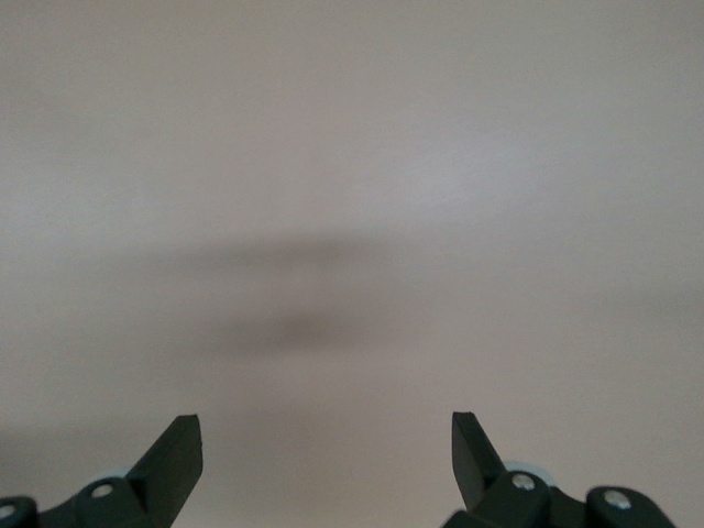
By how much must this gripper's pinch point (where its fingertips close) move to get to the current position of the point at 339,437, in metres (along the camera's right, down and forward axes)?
(-0.007, 0.141, 0.334)

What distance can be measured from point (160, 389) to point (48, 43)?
1.323 feet

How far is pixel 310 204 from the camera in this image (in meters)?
0.46

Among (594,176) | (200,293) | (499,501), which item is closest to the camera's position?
(499,501)

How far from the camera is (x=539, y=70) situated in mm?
427

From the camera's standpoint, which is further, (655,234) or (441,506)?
(441,506)

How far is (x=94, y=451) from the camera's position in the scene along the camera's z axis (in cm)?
52.0

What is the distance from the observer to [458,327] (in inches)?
18.60

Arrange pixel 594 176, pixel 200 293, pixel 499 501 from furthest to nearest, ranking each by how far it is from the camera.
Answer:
pixel 200 293 > pixel 594 176 > pixel 499 501

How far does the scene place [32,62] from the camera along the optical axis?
0.46 meters

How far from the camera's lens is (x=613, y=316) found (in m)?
0.46

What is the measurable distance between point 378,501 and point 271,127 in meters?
0.45

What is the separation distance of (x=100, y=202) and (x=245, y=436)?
1.039ft

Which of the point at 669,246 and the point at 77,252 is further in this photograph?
the point at 77,252

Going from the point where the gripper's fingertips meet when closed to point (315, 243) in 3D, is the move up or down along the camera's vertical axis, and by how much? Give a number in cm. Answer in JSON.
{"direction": "up", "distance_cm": 8.4}

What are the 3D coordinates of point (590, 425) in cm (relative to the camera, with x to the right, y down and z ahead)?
(26.5, 17.9, 47.4)

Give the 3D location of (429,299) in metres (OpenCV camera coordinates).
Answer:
(0.082, 0.038, 0.470)

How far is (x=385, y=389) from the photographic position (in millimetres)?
487

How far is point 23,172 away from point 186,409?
0.33m

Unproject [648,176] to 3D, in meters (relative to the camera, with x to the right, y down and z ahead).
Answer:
(0.303, -0.092, 0.435)

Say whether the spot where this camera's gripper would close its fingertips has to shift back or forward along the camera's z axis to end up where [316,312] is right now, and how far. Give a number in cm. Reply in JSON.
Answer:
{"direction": "forward", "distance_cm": 31.7}

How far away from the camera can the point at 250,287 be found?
18.91 inches

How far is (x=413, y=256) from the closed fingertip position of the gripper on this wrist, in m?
0.32

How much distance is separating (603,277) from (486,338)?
0.457 ft

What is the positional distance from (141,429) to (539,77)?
59.8cm

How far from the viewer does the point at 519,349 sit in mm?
470
